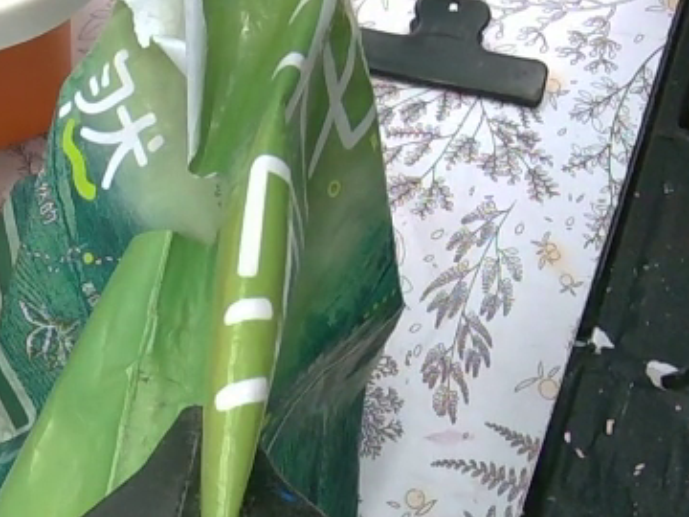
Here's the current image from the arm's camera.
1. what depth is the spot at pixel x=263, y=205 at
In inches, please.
4.4 inches
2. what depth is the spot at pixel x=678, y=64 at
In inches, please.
16.4 inches
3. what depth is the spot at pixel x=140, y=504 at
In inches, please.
3.5 inches
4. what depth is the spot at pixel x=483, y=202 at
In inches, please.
14.1 inches
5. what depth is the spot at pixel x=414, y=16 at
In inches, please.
16.1 inches
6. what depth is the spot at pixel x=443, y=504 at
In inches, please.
11.2 inches
